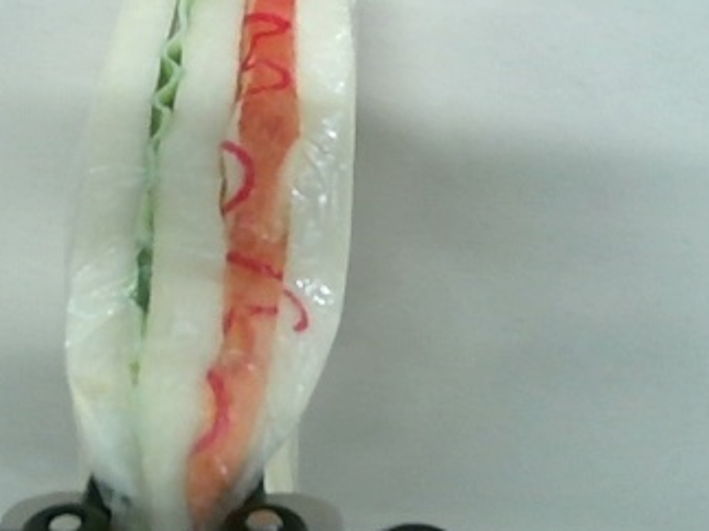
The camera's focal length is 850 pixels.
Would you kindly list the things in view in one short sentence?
A plastic-wrapped sandwich with green and orange-red fillings, dark gripper parts at the bottom edge, and a plain pale surface are in view.
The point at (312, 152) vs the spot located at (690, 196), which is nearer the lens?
The point at (312, 152).
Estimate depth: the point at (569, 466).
278 mm.
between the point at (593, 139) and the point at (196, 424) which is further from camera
The point at (593, 139).
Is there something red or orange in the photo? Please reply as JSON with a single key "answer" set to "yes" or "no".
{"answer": "yes"}
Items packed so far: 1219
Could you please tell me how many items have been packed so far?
1219 items
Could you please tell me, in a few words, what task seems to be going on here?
Handling a wrapped sandwich
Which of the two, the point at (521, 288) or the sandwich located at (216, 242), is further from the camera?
The point at (521, 288).
